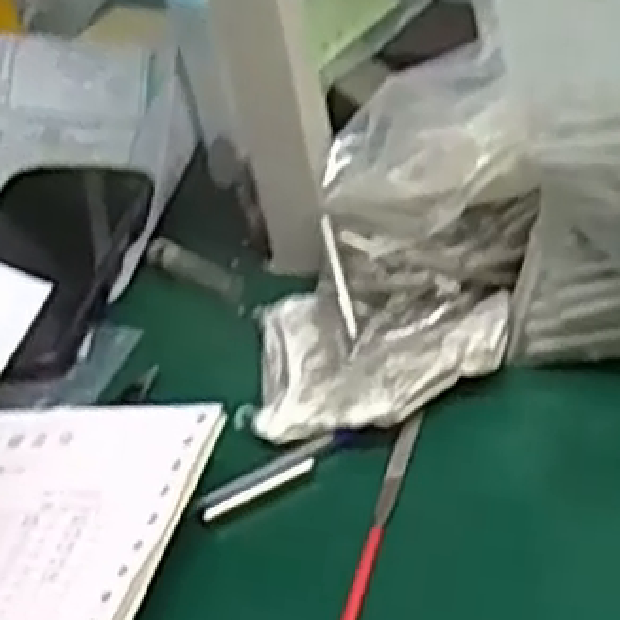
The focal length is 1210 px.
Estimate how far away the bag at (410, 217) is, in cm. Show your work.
Edges: (445, 54), (361, 429)
Physical size ≈ 16.5 cm
Size in the image = √((445 − 361)² + (429 − 54)²) = 384 px
Distance = focal length × physical size ÷ size in the image = 1210 × 16.5 ÷ 384 = 52.0 cm
